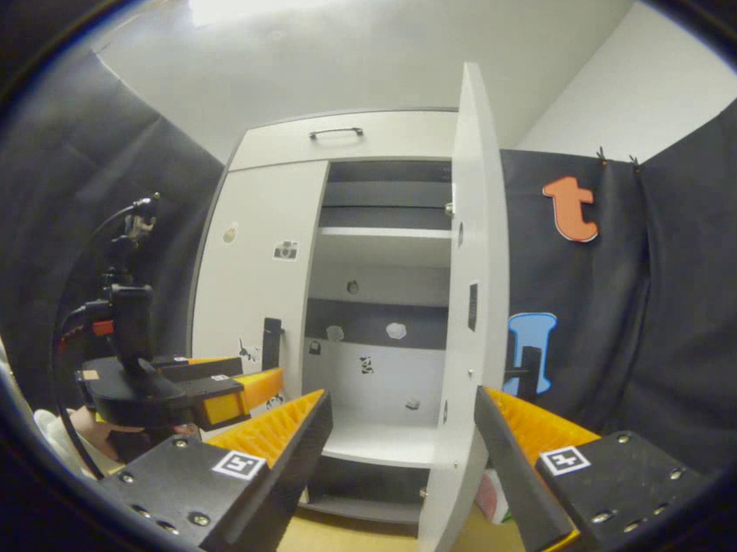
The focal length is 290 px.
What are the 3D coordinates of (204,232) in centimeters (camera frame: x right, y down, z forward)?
(-31.5, -9.1, 46.3)

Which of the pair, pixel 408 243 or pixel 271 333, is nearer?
pixel 271 333

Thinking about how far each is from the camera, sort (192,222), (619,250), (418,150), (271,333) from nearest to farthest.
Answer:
(271,333) < (418,150) < (619,250) < (192,222)

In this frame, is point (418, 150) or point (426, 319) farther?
point (426, 319)

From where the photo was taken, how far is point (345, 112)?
489 millimetres

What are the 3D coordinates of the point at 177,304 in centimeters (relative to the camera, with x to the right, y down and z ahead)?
(-65.4, 10.9, 78.6)

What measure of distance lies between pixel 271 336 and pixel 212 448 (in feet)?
1.01

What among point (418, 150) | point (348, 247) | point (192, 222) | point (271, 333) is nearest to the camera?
point (271, 333)

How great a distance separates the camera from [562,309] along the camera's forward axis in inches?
24.92

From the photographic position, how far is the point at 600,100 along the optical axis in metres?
0.79

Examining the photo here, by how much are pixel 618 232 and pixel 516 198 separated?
0.37 m

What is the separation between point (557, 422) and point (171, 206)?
42.94 inches

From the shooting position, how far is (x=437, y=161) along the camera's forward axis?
41.7 centimetres

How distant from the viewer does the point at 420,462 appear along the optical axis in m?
0.31

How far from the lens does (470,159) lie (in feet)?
0.68

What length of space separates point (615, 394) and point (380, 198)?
94.9cm

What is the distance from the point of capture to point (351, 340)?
68.1 centimetres

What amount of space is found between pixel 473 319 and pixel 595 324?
71.6 centimetres

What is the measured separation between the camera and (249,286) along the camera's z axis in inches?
16.42

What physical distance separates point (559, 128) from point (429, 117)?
1.48 m

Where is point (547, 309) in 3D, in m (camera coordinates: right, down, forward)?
(0.485, 0.105, 0.646)

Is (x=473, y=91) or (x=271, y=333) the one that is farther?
(x=271, y=333)

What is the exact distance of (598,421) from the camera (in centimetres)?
52.7
